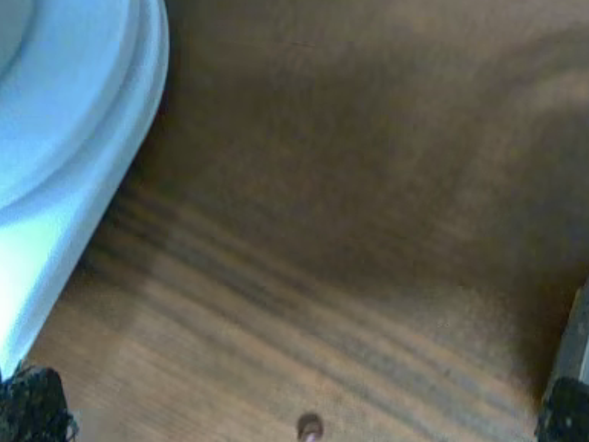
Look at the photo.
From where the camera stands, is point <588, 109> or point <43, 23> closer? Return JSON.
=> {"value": "point <43, 23>"}
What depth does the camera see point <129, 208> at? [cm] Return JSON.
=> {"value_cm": 18.4}
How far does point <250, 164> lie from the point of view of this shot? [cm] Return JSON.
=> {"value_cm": 18.6}
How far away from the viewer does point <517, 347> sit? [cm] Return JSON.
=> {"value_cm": 16.5}
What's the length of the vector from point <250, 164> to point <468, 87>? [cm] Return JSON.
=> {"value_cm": 8.9}
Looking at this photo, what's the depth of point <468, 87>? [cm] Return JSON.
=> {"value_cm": 18.9}
